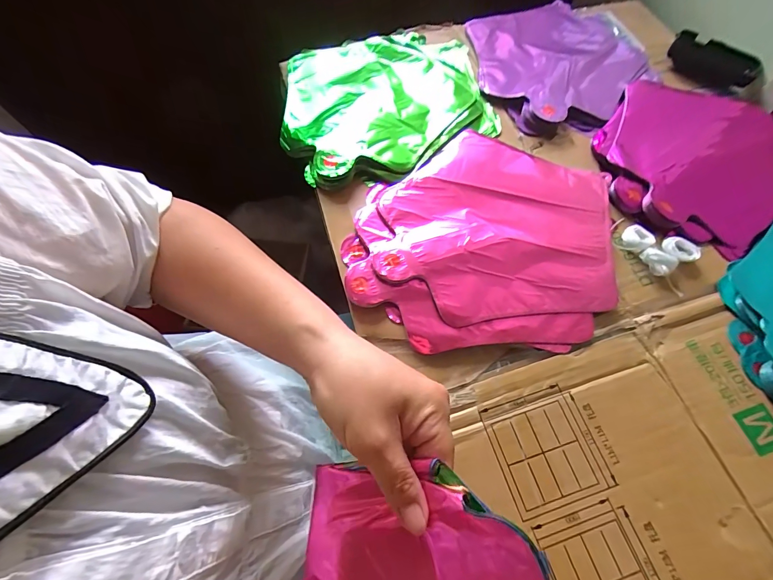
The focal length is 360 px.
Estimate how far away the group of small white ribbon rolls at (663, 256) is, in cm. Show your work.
Edge pixels: (614, 241), (682, 295)
Real span ≈ 8.8 cm
Span in the image = √((682 - 614)² + (295 - 241)²) = 87 px
Distance from the camera = focal length · real span / span in the image = 360 · 8.8 / 87 = 36.4 cm
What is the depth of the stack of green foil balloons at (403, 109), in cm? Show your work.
Edge pixels: (281, 146), (489, 104)
Real span ≈ 26.4 cm
Span in the image = √((489 - 281)² + (146 - 104)²) = 212 px
Distance from the camera = focal length · real span / span in the image = 360 · 26.4 / 212 = 44.8 cm
